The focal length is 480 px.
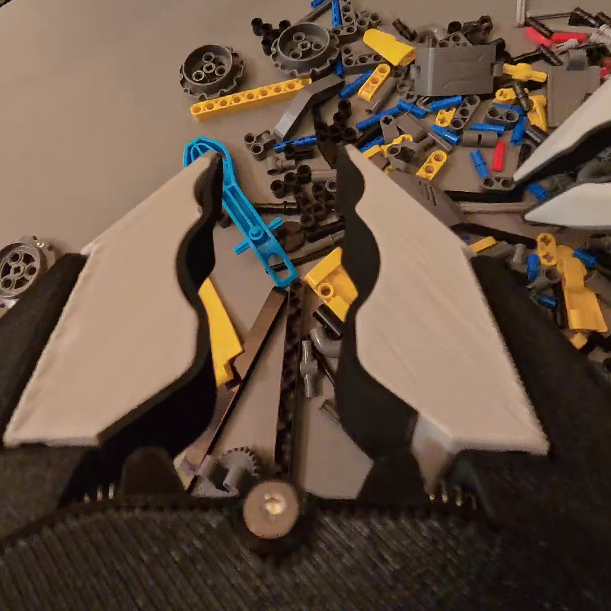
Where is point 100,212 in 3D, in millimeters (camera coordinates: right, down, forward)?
(-116, -53, 256)

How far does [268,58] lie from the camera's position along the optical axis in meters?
0.264

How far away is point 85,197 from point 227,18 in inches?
5.72

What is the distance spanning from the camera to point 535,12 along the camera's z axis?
0.807ft

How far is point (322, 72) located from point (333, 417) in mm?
179

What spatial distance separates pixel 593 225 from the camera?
6.88 inches

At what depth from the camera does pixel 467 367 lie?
0.078 metres

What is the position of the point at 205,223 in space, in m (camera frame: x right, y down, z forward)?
(-0.022, -0.018, 0.101)

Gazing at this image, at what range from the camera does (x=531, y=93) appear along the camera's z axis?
24.0 cm

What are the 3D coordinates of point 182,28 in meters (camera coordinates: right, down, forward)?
(-0.081, -0.181, 0.277)

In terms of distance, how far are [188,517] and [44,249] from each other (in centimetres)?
23.1

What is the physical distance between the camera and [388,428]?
0.074m

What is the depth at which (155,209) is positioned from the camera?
0.341ft

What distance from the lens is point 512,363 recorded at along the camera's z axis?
0.079 metres

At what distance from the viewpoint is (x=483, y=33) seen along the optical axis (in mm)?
246
